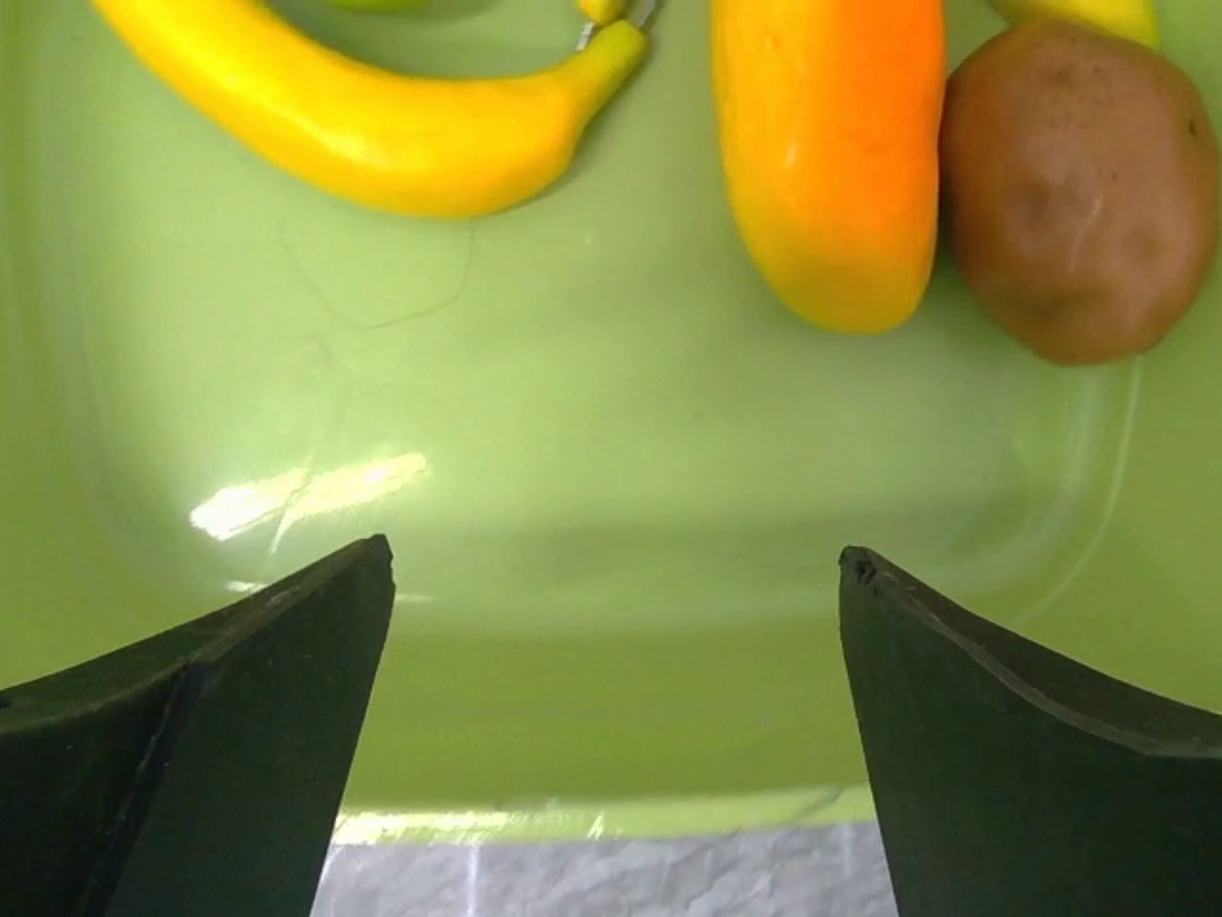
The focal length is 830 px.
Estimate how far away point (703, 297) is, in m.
0.248
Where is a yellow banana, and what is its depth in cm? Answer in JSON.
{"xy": [369, 115], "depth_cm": 20.6}
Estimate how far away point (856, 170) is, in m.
0.198
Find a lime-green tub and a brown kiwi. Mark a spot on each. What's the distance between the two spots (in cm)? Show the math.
Lime-green tub: at (579, 574), depth ~ 25.6 cm
Brown kiwi: at (1075, 180), depth ~ 19.8 cm
Gap in the image plane ~ 16.1 cm
Depth gap = 25.6 - 19.8 = 5.8 cm
Total distance = sqrt(gap in the image plane**2 + depth gap**2) = sqrt(16.1**2 + 5.8**2) = 17.1 cm
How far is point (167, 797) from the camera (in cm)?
8.0
